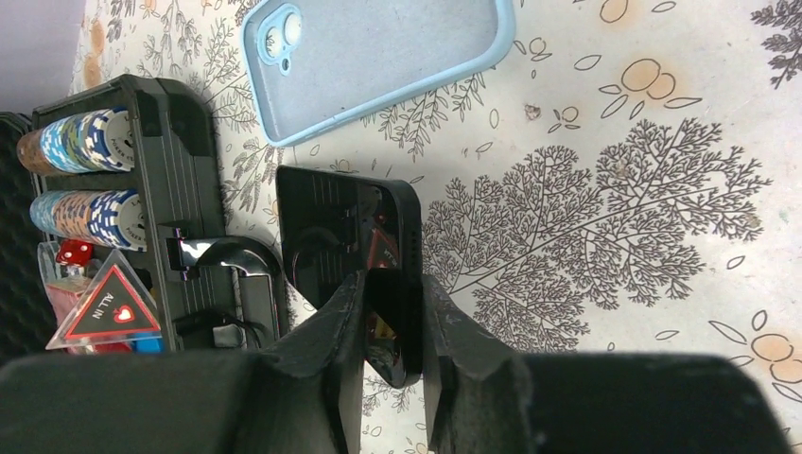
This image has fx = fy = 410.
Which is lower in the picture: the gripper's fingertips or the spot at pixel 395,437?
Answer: The spot at pixel 395,437 is lower in the picture.
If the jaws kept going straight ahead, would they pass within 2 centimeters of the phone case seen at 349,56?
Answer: Nope
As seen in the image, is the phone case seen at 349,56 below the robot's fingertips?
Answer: Nope.
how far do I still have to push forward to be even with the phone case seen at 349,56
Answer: Roughly 11.1 centimeters ahead of the tips.
